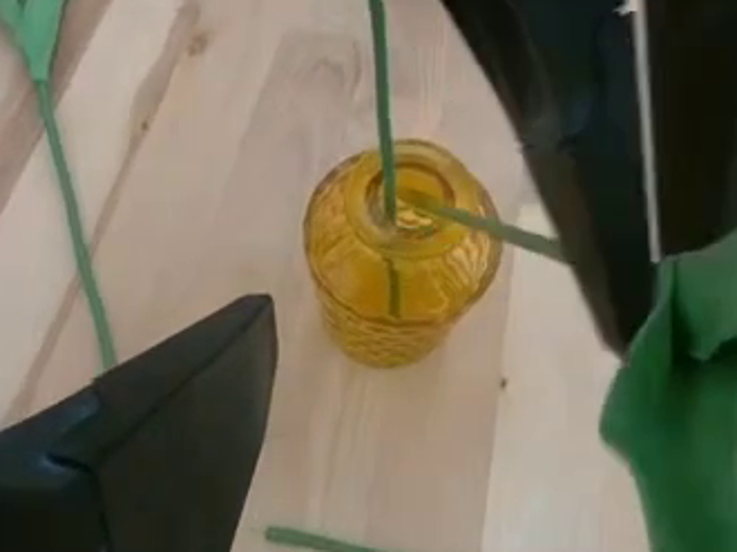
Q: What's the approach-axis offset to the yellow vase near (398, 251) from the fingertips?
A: Approximately 0.115 metres.
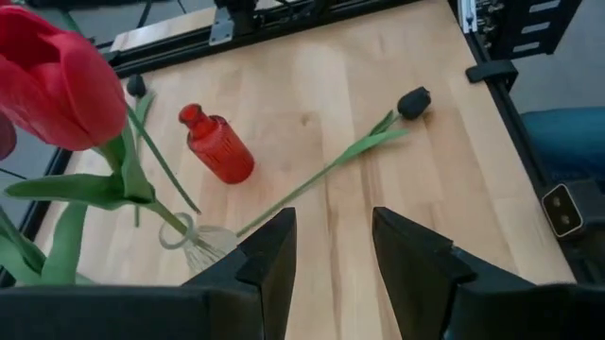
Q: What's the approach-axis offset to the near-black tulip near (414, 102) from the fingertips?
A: Approximately 0.309 metres.
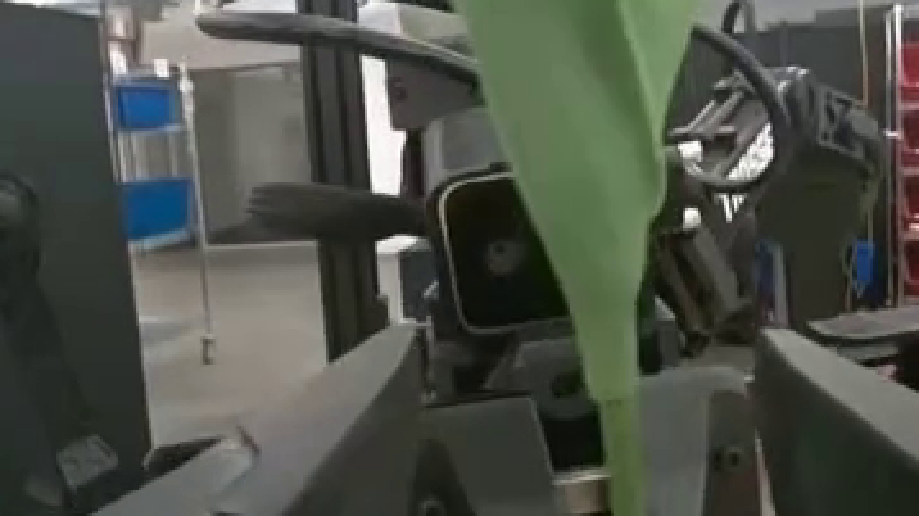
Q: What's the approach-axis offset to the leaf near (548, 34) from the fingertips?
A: Approximately 0.020 metres.
